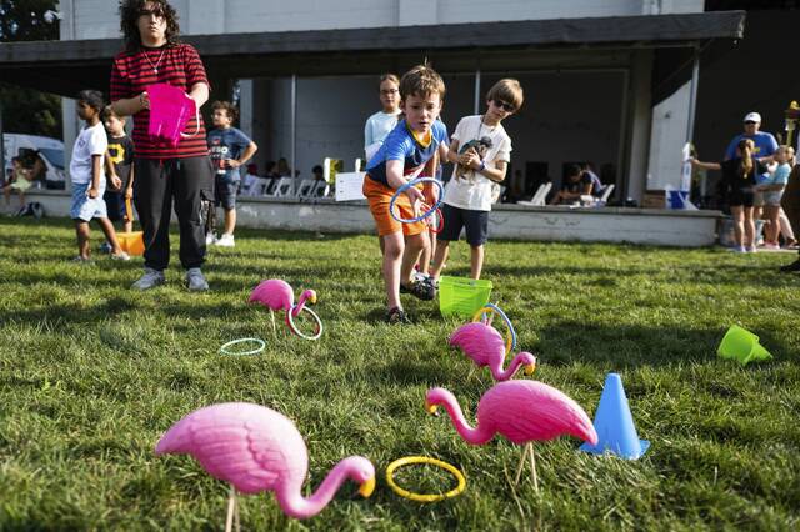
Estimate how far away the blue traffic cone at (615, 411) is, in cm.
191.5
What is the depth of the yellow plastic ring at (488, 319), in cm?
291.1
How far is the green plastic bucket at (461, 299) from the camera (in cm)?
347.7
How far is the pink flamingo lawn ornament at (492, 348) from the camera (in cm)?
233.4
